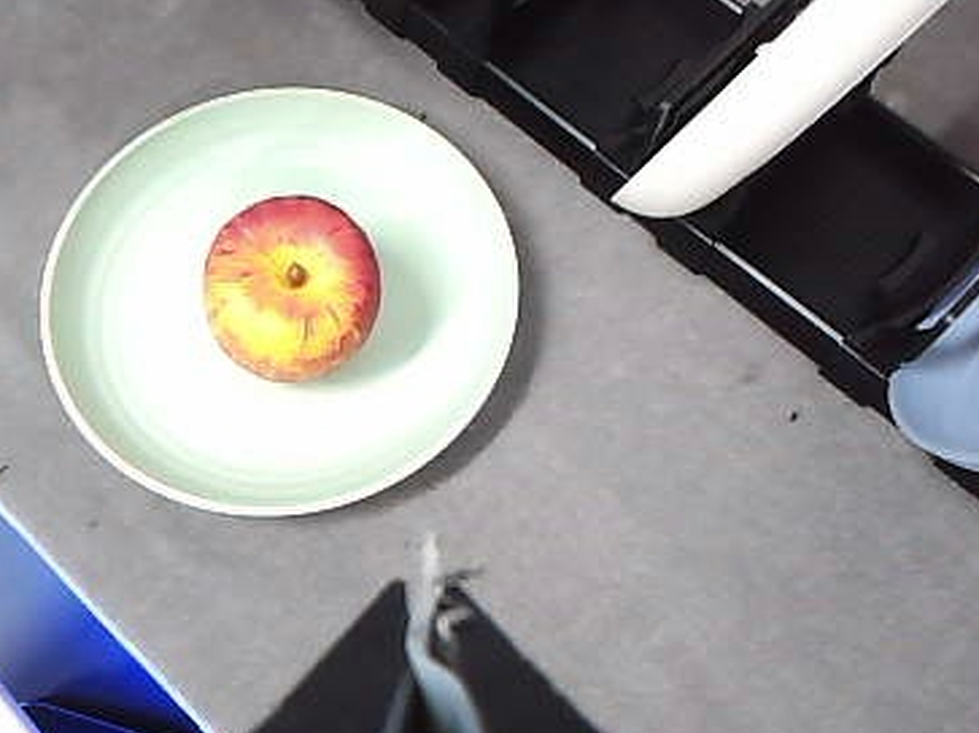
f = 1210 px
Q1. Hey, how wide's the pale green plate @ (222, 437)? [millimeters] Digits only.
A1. 198

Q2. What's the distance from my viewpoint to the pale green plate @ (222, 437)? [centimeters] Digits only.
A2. 50.2

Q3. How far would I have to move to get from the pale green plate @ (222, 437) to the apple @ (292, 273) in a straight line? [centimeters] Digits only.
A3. 8.1

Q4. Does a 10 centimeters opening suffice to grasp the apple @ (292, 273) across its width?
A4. yep

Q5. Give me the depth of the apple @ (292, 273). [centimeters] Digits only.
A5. 46.7

